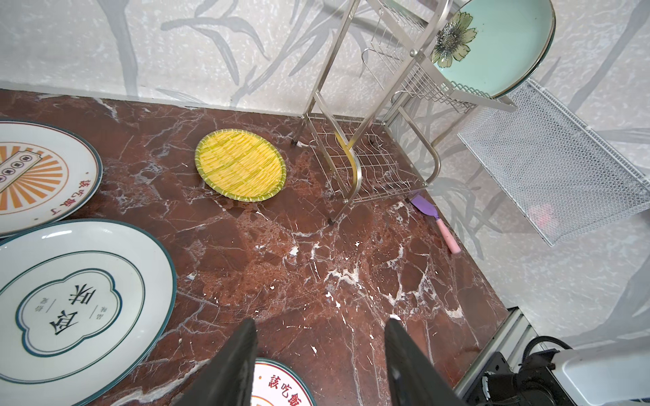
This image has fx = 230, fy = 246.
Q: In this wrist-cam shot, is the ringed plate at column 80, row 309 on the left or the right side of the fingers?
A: Left.
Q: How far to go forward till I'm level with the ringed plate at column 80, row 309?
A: 129 millimeters.
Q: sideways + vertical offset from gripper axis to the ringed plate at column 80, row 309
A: Left 285 millimeters, down 139 millimeters.
